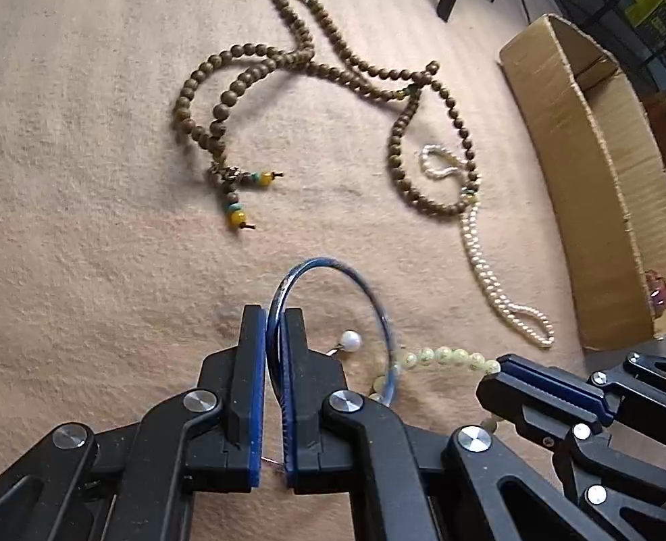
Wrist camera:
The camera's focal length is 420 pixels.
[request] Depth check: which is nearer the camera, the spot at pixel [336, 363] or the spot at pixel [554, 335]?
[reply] the spot at pixel [336, 363]
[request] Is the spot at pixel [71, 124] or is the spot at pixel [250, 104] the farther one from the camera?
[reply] the spot at pixel [250, 104]
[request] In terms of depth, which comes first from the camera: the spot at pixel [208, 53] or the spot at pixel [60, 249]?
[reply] the spot at pixel [60, 249]
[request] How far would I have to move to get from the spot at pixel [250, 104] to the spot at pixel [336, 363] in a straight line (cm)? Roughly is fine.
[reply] 14 cm
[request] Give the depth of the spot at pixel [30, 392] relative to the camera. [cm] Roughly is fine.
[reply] 12 cm
